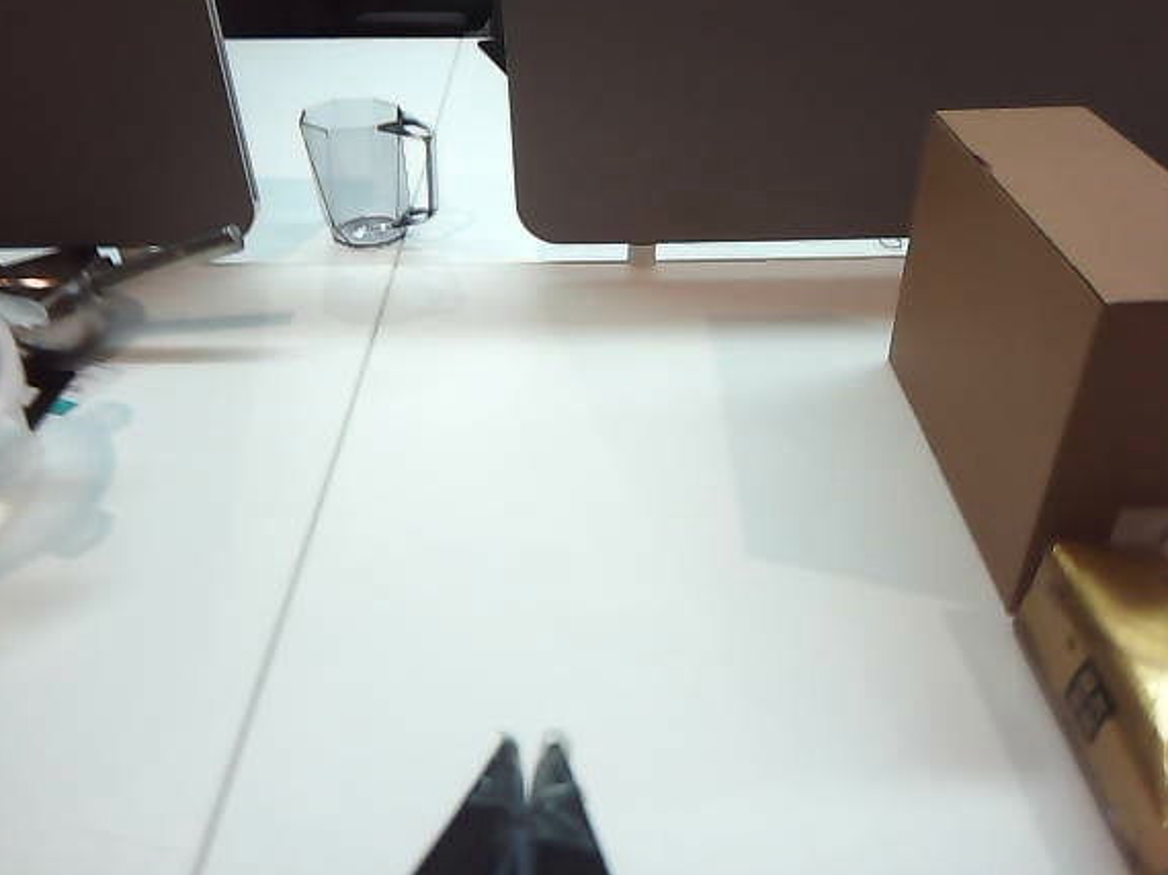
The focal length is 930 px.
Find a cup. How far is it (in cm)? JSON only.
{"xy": [353, 138], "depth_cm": 73.7}
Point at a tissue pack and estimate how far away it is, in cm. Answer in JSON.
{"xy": [1150, 685], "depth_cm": 35.7}
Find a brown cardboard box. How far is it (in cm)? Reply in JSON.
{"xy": [1074, 353], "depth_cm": 38.9}
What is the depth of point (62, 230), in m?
0.711
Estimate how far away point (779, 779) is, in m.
0.385
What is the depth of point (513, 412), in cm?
59.9
